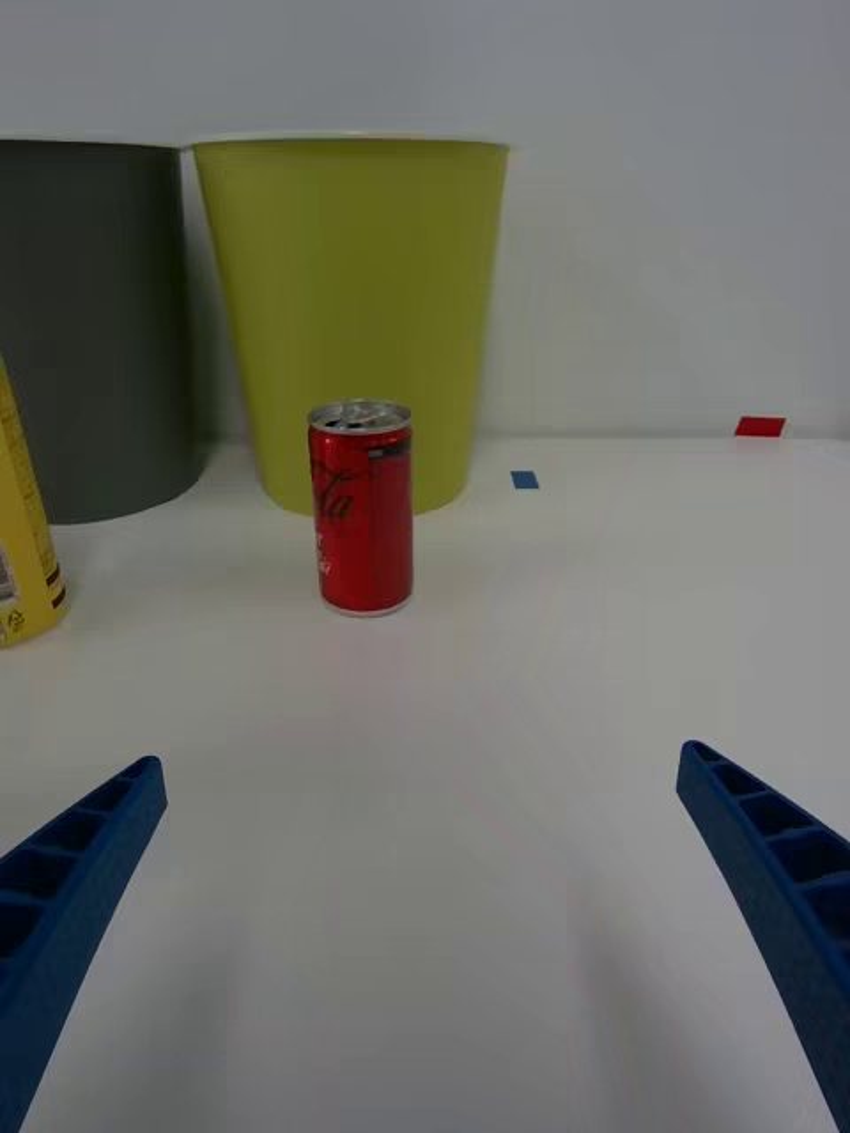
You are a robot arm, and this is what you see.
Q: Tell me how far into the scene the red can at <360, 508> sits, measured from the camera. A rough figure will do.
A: I'd say 34 cm.
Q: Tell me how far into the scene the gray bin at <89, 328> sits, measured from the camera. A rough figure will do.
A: I'd say 42 cm.
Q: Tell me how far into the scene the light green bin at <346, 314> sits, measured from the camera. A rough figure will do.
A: I'd say 40 cm.
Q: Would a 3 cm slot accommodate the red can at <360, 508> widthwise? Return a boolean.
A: False
